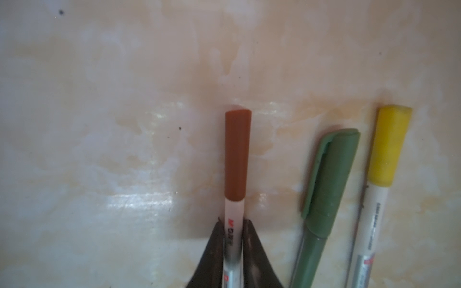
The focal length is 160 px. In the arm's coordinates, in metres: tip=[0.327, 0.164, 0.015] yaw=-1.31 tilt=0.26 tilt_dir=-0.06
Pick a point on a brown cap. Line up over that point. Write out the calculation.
Brown cap: at (237, 164)
Spot straight below the gripper: (231, 228)
Gap right in the image ≈ 0.003 m
Gap up in the image ≈ 0.041 m
Image right, in the arm's axes = (cos(yaw), sin(yaw)) = (cos(-1.31), sin(-1.31)) = (0.258, -0.966)
Image up, in the arm's axes = (-sin(yaw), cos(yaw)) = (0.966, 0.258)
Move = gap right × image right + gap up × image up = 0.003 × (0.258, -0.966) + 0.041 × (0.966, 0.258) = (0.040, 0.008) m
Goal = tip + move = (0.327, 0.164) + (0.040, 0.008) = (0.367, 0.172) m
Distance to move = √(0.040² + 0.008²) = 0.041 m
Lined up before moving (within 0.02 m)? 0.041 ≥ 0.02, so no
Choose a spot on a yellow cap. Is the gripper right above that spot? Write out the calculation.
Yellow cap: at (394, 115)
Spot straight below the gripper: (231, 228)
Gap right in the image ≈ 0.082 m
Gap up in the image ≈ 0.061 m
Image right, in the arm's axes = (cos(yaw), sin(yaw)) = (cos(-1.31), sin(-1.31)) = (0.258, -0.966)
Image up, in the arm's axes = (-sin(yaw), cos(yaw)) = (0.966, 0.258)
Move = gap right × image right + gap up × image up = 0.082 × (0.258, -0.966) + 0.061 × (0.966, 0.258) = (0.080, -0.063) m
Goal = tip + move = (0.327, 0.164) + (0.080, -0.063) = (0.407, 0.101) m
Distance to move = √(0.080² + (-0.063)²) = 0.102 m
Lined up (within 0.02 m)? 0.102 ≥ 0.02, so no
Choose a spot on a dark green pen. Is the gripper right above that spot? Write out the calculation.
Dark green pen: at (335, 155)
Spot straight below the gripper: (231, 228)
Gap right in the image ≈ 0.054 m
Gap up in the image ≈ 0.043 m
Image right, in the arm's axes = (cos(yaw), sin(yaw)) = (cos(-1.31), sin(-1.31)) = (0.258, -0.966)
Image up, in the arm's axes = (-sin(yaw), cos(yaw)) = (0.966, 0.258)
Move = gap right × image right + gap up × image up = 0.054 × (0.258, -0.966) + 0.043 × (0.966, 0.258) = (0.055, -0.041) m
Goal = tip + move = (0.327, 0.164) + (0.055, -0.041) = (0.382, 0.123) m
Distance to move = √(0.055² + (-0.041)²) = 0.069 m
Lined up (within 0.02 m)? 0.069 ≥ 0.02, so no
